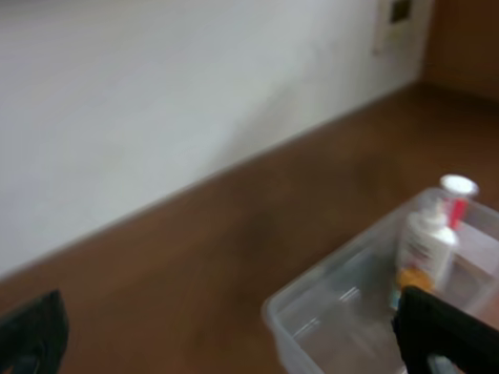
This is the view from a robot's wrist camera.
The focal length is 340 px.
With respect to the fingers, the bottle at <428, 242> is located on the right.
The lateral offset of the white cap at <458, 185> from the gripper fingertips is 0.274 m to the right.
Projected onto the approach axis, the distance from the fingertips to the bottle at <428, 242> comes to 0.272 m.
Seen from the camera, the white cap at <458, 185> lies at a depth of 0.413 m.
